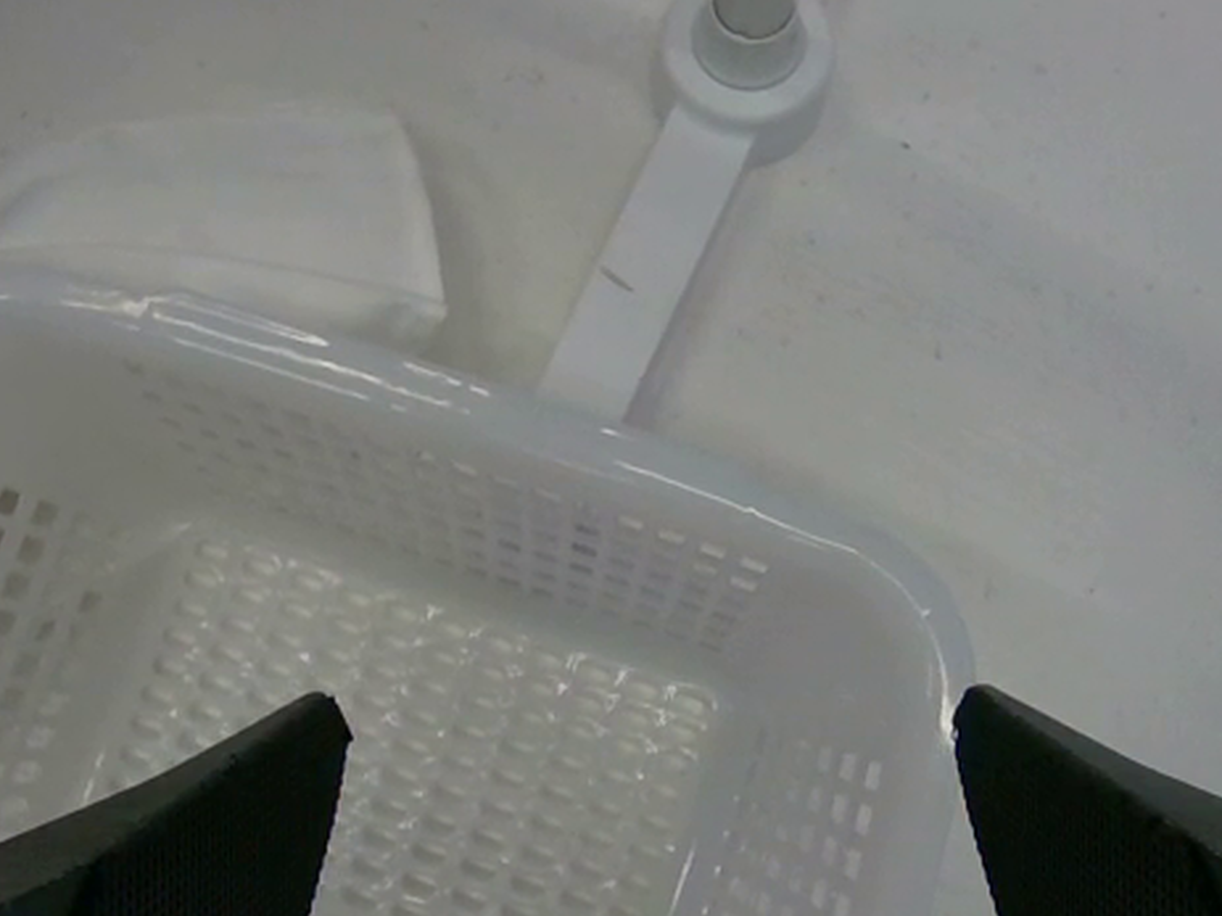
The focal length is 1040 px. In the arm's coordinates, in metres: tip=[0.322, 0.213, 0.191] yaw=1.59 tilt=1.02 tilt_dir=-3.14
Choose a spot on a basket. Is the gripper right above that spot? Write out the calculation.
Basket: pixel (647, 692)
Spot straight below the gripper: (641, 698)
Gap right in the image ≈ 0.002 m
Gap up in the image ≈ 0.002 m
Image right, in the arm's axes = (cos(yaw), sin(yaw)) = (cos(1.59), sin(1.59)) = (-0.019, 1.000)
Image up, in the arm's axes = (-sin(yaw), cos(yaw)) = (-1.000, -0.019)
Move = gap right × image right + gap up × image up = 0.002 × (-0.019, 1.000) + 0.002 × (-1.000, -0.019) = (-0.002, 0.002) m
Target = tip + move = (0.322, 0.213) + (-0.002, 0.002) = (0.320, 0.215) m
Distance to move = √((-0.002)² + 0.002²) = 0.003 m
Lined up (within 0.02 m)? 0.003 < 0.02, so yes
